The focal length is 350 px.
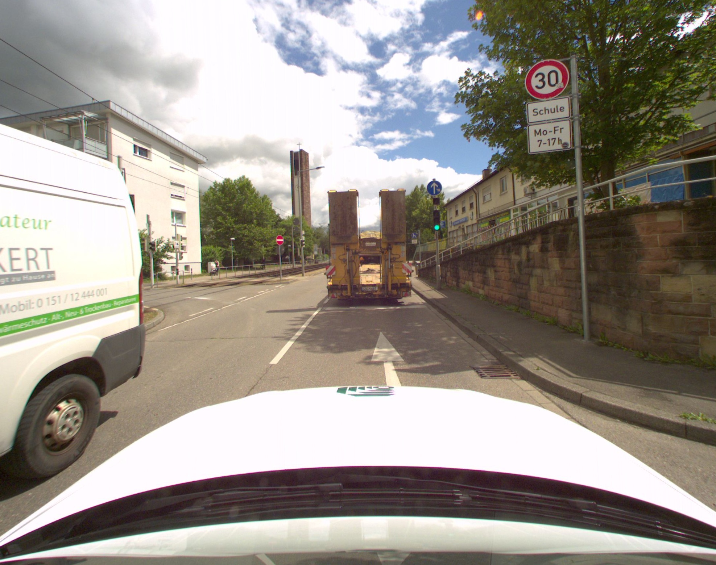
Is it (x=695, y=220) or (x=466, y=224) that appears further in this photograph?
(x=466, y=224)

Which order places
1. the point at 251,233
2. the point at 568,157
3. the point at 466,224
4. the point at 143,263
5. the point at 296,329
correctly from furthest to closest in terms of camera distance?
the point at 251,233 > the point at 466,224 > the point at 568,157 > the point at 296,329 > the point at 143,263

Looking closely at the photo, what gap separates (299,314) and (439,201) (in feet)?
207

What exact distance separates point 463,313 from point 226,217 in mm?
44386

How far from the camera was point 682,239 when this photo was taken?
12.9ft

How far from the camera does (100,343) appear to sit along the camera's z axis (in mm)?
2992

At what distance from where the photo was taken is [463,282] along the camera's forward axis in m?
12.1

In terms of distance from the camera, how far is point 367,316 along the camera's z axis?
8835 mm

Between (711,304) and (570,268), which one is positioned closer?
(711,304)

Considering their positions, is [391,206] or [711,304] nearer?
[711,304]

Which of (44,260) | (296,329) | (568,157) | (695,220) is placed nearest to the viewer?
(44,260)

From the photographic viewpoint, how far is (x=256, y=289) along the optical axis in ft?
57.0

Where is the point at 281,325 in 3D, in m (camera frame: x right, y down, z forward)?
(-1.75, 0.94, 8.16)

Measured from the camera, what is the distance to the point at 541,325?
6.31 m

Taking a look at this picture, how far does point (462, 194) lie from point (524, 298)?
3326 cm

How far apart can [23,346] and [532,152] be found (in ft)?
20.0

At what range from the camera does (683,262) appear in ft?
13.1

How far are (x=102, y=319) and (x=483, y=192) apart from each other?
3414 cm

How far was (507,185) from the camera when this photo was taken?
2687cm

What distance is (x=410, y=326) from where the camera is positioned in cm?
762

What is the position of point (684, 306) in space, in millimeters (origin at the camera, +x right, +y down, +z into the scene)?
(3735, 265, 4022)

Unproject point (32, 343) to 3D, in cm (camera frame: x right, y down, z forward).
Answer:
(-214, 39, 238)

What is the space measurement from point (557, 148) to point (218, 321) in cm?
792
